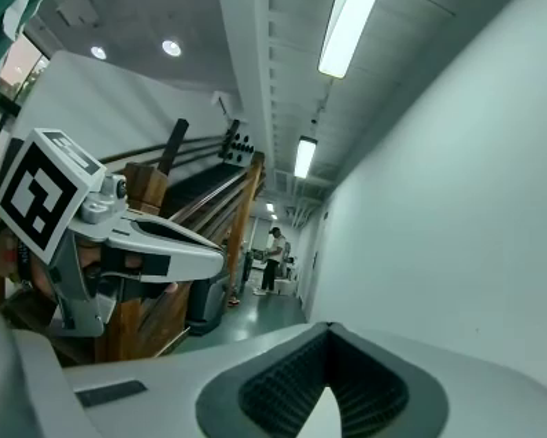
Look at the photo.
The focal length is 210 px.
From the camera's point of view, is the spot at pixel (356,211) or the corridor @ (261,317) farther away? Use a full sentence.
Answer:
Seen from the camera, of the corridor @ (261,317) and the spot at pixel (356,211) the further one is the corridor @ (261,317).
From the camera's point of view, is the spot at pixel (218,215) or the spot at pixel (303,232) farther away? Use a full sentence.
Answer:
Seen from the camera, of the spot at pixel (303,232) and the spot at pixel (218,215) the further one is the spot at pixel (303,232).
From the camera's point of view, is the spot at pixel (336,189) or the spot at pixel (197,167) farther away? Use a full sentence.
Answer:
Seen from the camera, of the spot at pixel (197,167) and the spot at pixel (336,189) the further one is the spot at pixel (197,167).
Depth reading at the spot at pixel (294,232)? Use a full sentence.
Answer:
The camera is separated from the spot at pixel (294,232) by 4.04 meters.
